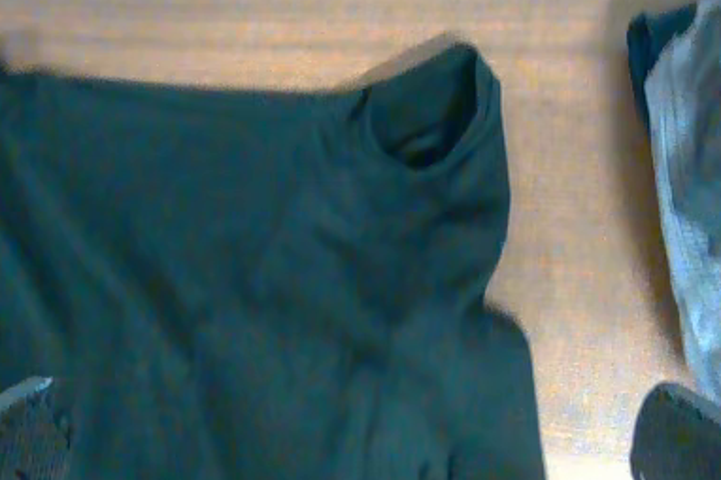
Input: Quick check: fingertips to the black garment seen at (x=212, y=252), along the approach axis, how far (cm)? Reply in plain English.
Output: In the gripper's forward direction, the gap from the tips to the black garment seen at (x=212, y=252) measures 36.8 centimeters.
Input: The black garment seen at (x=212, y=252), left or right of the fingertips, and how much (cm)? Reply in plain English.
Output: To line the gripper up with the black garment seen at (x=212, y=252), it needs to move 11.8 centimeters to the left.
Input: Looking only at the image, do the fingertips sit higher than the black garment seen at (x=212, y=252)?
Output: No.
